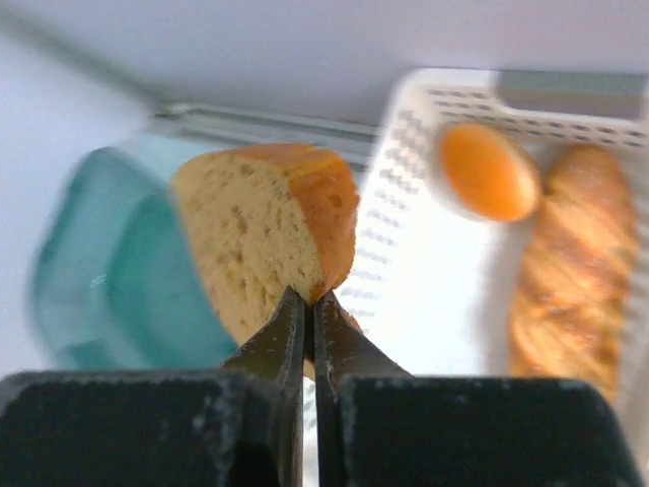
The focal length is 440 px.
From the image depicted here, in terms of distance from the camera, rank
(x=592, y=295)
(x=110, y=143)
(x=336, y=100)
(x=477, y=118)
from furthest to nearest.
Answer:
(x=110, y=143)
(x=336, y=100)
(x=477, y=118)
(x=592, y=295)

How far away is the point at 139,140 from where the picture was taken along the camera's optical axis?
0.615 metres

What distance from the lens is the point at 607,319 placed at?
259mm

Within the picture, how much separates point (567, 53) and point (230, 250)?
209 millimetres

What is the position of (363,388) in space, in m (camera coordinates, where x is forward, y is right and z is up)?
(0.035, 0.003, -0.011)

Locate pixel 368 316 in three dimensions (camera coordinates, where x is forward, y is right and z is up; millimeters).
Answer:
(347, 35, -57)

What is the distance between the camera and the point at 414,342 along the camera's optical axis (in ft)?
1.139

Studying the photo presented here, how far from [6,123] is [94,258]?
19.7 cm

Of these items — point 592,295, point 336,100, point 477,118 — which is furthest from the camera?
point 336,100

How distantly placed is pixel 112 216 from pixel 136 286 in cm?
11.0

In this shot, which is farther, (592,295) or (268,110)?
(268,110)

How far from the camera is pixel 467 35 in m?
0.246

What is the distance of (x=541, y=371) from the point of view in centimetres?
26.7

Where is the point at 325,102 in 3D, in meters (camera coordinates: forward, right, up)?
(0.439, 0.000, 0.141)

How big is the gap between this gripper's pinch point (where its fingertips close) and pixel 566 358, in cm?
19.4

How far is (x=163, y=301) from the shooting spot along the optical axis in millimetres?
530

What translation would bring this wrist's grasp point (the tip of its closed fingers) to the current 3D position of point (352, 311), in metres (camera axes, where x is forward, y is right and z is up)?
(0.181, 0.025, -0.034)

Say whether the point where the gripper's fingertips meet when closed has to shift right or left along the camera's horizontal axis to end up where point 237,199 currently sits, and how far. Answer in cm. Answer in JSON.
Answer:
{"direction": "left", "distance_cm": 2.2}

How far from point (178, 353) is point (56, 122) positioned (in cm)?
34.6

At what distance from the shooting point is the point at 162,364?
51.1 centimetres

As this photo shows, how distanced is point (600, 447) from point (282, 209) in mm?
98

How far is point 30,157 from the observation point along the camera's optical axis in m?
0.546

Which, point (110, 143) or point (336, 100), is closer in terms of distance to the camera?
point (336, 100)

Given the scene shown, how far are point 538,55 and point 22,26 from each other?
54.6 centimetres

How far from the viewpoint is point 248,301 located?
0.473 feet

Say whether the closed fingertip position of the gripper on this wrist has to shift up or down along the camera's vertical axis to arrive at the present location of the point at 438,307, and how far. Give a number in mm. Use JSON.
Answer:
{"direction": "down", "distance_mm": 33}

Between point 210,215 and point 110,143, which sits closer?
point 210,215
